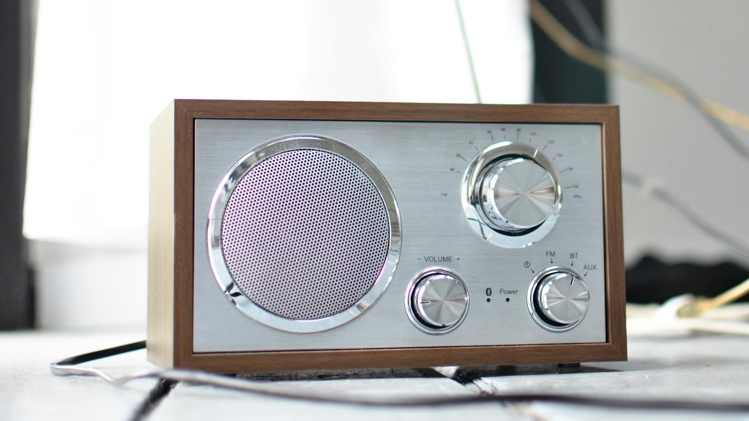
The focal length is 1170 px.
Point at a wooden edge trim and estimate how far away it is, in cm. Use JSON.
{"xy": [405, 358], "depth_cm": 58.2}
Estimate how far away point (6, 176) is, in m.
0.866
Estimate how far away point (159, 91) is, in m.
0.790
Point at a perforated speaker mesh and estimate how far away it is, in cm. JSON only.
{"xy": [305, 234], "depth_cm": 57.6}
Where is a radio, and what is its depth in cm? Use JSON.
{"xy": [383, 236], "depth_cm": 58.9}
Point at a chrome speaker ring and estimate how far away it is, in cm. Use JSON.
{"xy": [224, 201], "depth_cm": 57.3}
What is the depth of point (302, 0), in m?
0.832
